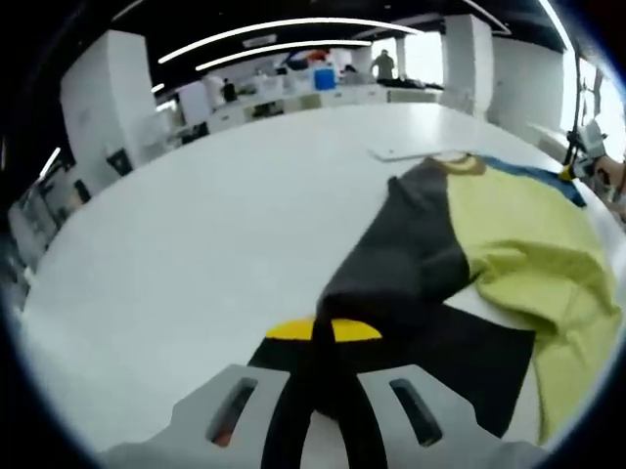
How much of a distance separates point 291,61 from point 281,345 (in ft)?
20.581

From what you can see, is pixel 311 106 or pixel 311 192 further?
pixel 311 106

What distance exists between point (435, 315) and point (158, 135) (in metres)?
2.512

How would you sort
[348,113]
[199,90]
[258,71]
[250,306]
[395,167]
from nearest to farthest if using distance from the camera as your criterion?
[250,306], [395,167], [348,113], [199,90], [258,71]

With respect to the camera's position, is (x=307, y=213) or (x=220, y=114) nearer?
(x=307, y=213)

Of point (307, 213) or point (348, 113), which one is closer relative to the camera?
point (307, 213)

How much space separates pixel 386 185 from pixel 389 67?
4.819 meters

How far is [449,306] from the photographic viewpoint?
11.7 centimetres

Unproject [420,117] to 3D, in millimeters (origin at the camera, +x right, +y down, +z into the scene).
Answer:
(326, -368, 554)

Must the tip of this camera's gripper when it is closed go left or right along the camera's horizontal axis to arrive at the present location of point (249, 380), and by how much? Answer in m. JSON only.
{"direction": "left", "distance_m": 0.022}

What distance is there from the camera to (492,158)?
29.5 cm

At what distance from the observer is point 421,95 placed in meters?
2.108

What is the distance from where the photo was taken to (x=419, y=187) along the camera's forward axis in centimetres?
22.2

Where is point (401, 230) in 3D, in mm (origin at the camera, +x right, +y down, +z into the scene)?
(64, 0, 157)

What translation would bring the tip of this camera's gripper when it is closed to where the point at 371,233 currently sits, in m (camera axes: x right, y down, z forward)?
(0.042, -0.048, 0.036)

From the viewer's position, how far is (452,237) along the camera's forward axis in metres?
0.157

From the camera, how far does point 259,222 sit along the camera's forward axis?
21.9 centimetres

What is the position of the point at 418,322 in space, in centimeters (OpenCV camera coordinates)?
(6.0, 5.7, 10.8)

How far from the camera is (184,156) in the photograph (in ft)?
1.747

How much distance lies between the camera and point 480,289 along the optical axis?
11.8 centimetres

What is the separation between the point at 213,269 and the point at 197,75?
6699 mm

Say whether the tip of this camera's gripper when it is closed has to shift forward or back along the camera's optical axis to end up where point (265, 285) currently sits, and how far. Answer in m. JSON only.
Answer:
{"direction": "forward", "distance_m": 0.032}

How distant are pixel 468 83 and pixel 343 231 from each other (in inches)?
173.94

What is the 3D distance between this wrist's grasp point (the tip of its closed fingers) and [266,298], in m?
0.044

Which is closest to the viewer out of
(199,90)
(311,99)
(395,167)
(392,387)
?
(392,387)

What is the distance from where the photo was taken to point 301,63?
4.306 meters

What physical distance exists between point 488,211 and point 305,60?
20.347ft
